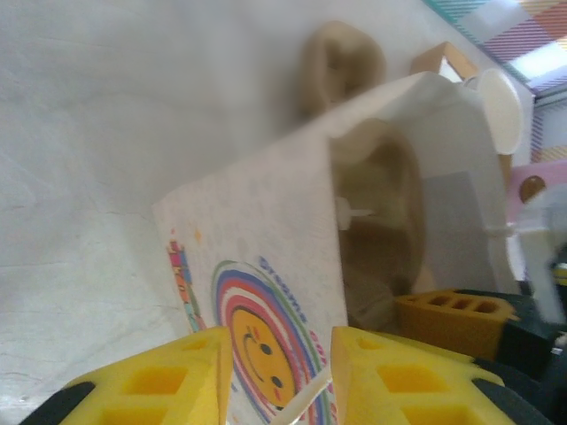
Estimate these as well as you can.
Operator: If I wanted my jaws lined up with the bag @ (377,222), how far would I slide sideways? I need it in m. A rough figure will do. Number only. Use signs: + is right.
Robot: 0.06
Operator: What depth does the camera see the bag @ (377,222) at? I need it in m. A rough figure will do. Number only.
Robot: 0.21
